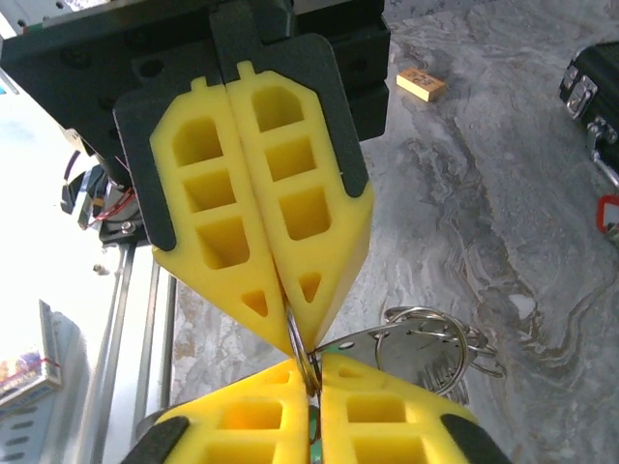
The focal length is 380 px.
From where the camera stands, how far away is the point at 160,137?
0.284ft

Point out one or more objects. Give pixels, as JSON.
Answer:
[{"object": "flat silver plate", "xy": [423, 340]}, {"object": "green key", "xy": [312, 450]}, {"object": "keyring", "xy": [303, 358]}]

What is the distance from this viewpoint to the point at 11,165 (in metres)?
0.518

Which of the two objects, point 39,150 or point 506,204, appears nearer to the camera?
point 506,204

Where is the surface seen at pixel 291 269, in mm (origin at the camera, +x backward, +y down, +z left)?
(-83, 8, 4)

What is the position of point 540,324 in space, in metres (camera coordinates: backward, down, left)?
(-0.293, 0.072, -0.179)

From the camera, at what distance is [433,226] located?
363 mm

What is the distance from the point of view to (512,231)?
1.140ft

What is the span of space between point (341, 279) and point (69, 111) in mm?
89

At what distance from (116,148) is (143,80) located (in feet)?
0.105

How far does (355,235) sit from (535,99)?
1.602 feet

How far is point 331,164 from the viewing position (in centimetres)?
8.6

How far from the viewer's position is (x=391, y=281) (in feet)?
1.091

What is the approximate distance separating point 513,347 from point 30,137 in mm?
671

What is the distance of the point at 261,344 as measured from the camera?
1.023 ft

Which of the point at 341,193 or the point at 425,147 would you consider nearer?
the point at 341,193

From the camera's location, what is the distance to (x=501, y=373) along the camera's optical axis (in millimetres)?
274

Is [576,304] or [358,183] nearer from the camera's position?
[358,183]
